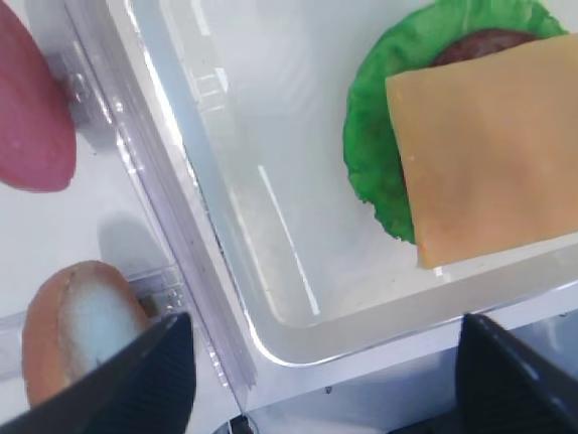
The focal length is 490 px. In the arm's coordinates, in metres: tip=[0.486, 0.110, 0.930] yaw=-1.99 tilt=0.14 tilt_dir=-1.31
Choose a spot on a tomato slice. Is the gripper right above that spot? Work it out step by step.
Tomato slice: at (30, 112)
Going straight down, the gripper lands at: (291, 194)
Gap right in the image ≈ -0.096 m
Gap up in the image ≈ 0.048 m
Image right, in the arm's axes = (cos(yaw), sin(yaw)) = (cos(-1.99), sin(-1.99)) = (-0.407, -0.913)
Image up, in the arm's axes = (-sin(yaw), cos(yaw)) = (0.913, -0.407)
Move = gap right * image right + gap up * image up = -0.096 * (-0.407, -0.913) + 0.048 * (0.913, -0.407) = (0.083, 0.068) m
New position = tip + move = (0.486, 0.110) + (0.083, 0.068) = (0.569, 0.178) m
Length of the move = sqrt(0.083^2 + 0.068^2) = 0.107 m
Lined up (within 0.02 m)? 0.107 >= 0.02, so no
